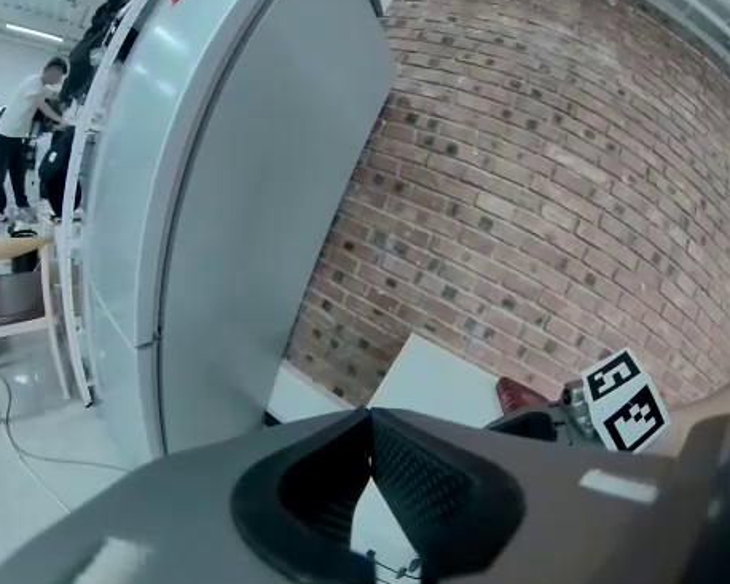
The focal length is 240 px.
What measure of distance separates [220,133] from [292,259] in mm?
389

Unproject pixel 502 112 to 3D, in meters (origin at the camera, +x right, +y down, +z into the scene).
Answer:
(0.427, -0.564, 0.584)

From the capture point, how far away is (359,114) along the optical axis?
0.567m

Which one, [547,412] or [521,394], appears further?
[521,394]

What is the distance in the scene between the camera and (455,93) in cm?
62.5

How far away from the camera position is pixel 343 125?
1.781 ft

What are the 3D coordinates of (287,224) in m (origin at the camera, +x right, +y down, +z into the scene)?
(-0.190, -0.167, 0.566)

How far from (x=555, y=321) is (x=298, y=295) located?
0.828 meters

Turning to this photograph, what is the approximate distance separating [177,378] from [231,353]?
0.166 meters

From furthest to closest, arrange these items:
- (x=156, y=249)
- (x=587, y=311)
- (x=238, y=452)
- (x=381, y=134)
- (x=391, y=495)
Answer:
1. (x=381, y=134)
2. (x=587, y=311)
3. (x=156, y=249)
4. (x=391, y=495)
5. (x=238, y=452)

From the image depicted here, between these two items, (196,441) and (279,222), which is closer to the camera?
(279,222)

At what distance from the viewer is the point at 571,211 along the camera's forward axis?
22.03 inches

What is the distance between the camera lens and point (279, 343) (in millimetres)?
836

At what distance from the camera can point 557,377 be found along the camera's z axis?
629mm

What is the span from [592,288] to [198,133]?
0.998 meters

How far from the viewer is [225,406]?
67.7cm

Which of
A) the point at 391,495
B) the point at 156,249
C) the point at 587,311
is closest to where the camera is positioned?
the point at 391,495

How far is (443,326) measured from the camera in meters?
0.743

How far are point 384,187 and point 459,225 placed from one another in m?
0.272

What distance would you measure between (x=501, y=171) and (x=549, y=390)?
717mm

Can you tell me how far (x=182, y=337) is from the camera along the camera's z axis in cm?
42.3

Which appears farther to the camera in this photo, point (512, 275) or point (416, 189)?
point (416, 189)

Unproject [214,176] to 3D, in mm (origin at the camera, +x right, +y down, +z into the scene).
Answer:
(-245, -188, 334)
